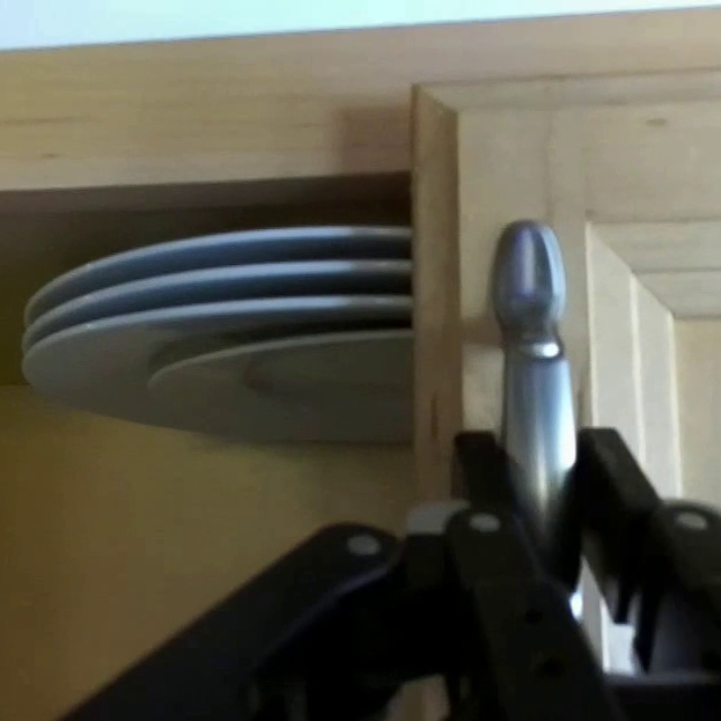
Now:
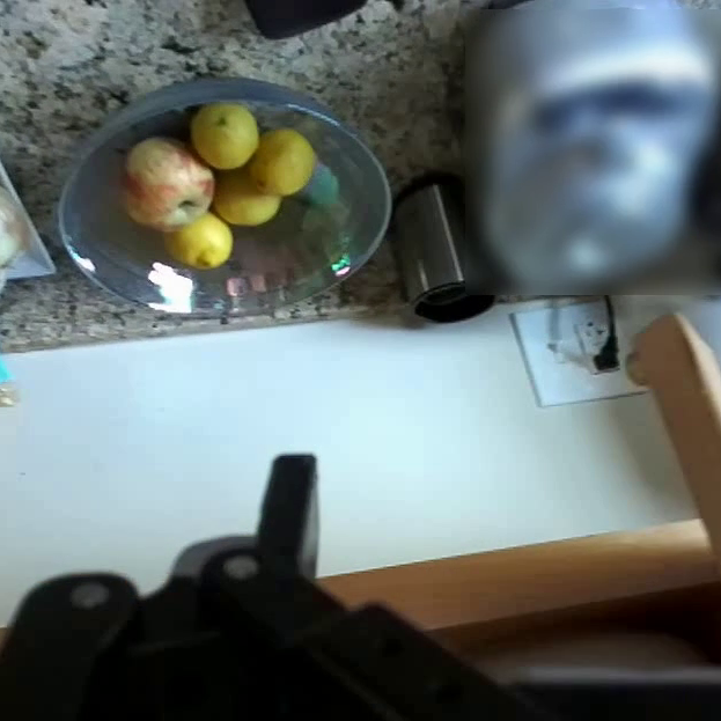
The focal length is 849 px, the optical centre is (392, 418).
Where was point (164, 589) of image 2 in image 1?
on the gripper
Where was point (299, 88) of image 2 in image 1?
out of view
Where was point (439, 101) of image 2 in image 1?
out of view
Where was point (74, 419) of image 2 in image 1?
out of view
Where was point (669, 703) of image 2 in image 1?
on the gripper
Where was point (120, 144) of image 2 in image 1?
out of view
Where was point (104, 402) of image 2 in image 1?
out of view
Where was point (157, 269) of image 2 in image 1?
out of view
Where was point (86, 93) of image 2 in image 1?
out of view
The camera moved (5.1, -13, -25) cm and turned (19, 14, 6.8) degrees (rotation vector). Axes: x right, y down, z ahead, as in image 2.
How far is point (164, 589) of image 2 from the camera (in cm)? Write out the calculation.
Match in image 1: it moves with the camera, so can't triangulate
Depth by eye: about 11.9 cm
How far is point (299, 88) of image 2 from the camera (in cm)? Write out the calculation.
Match in image 1: out of view, so can't triangulate
Depth by eye: about 76.8 cm
